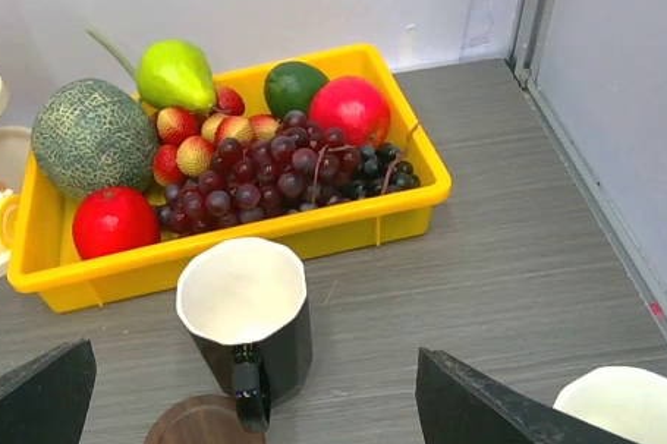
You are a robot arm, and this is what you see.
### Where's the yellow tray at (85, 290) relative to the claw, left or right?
I'm going with left.

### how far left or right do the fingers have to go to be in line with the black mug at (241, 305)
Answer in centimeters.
Roughly 1.1 cm left.

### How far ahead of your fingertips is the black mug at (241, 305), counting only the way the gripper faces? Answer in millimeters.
The black mug at (241, 305) is 152 mm ahead.

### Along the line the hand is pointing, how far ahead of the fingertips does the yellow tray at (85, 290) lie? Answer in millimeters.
231 mm along the approach axis.

